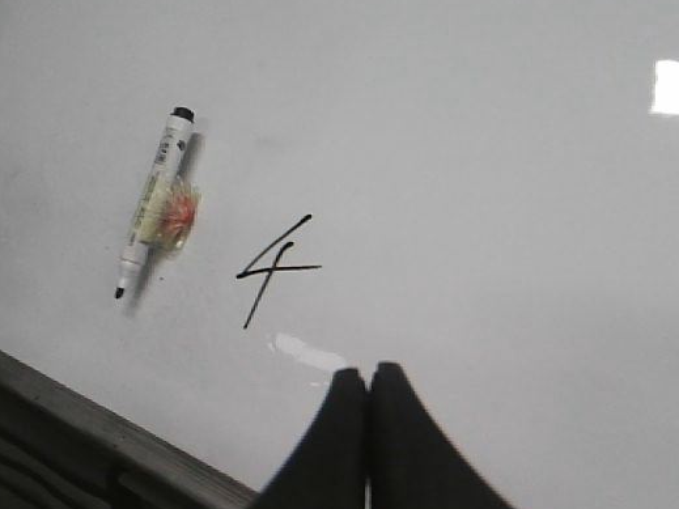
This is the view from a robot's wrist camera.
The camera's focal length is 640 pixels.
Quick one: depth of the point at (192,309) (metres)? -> 0.415 m
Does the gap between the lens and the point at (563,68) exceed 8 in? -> Yes
